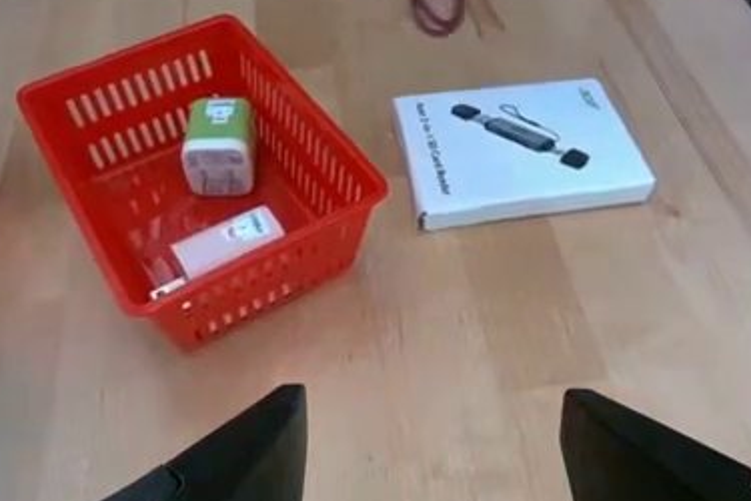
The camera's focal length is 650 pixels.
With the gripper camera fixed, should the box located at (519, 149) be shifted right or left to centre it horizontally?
left
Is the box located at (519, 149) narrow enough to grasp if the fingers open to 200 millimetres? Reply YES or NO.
YES
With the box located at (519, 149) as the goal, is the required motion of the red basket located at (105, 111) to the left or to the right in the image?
right
